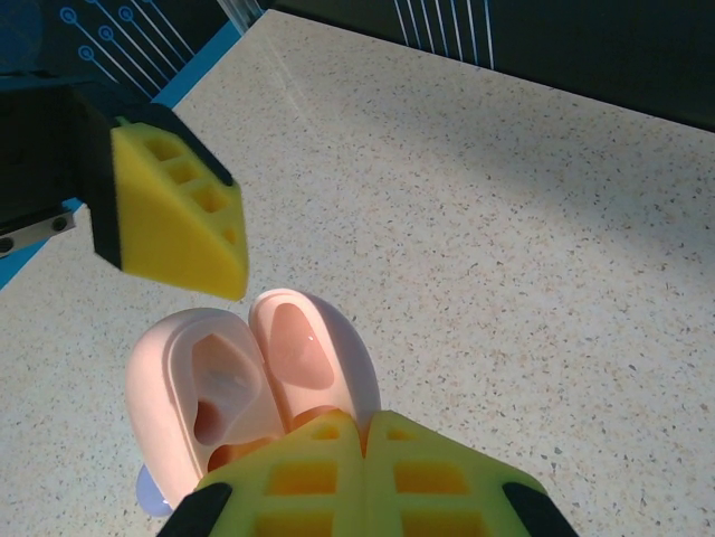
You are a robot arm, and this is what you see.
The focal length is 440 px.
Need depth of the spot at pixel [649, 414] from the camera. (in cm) 25.7 centimetres
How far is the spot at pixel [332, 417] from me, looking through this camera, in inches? 3.4 inches
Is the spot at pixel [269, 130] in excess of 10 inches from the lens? yes
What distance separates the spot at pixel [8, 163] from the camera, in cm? 13.4 centimetres
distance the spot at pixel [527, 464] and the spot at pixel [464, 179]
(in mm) 226 millimetres
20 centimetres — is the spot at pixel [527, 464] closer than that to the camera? no
